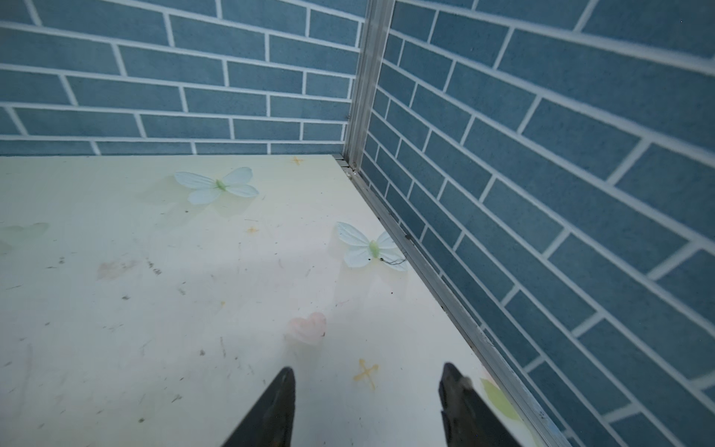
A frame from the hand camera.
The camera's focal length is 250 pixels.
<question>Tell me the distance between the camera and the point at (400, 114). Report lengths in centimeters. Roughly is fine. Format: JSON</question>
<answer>{"value_cm": 44}</answer>
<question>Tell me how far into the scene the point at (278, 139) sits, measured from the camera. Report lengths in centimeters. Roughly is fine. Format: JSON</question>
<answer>{"value_cm": 50}</answer>
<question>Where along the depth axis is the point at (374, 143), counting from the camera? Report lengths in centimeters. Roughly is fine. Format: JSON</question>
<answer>{"value_cm": 52}</answer>
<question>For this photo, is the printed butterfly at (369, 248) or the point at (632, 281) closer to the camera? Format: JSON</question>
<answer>{"value": "point at (632, 281)"}</answer>
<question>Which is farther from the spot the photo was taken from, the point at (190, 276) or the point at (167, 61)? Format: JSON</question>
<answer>{"value": "point at (167, 61)"}</answer>
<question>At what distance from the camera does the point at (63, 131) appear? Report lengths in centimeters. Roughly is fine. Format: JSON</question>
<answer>{"value_cm": 36}</answer>
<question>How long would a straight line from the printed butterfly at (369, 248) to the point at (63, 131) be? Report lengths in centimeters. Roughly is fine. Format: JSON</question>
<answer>{"value_cm": 46}</answer>
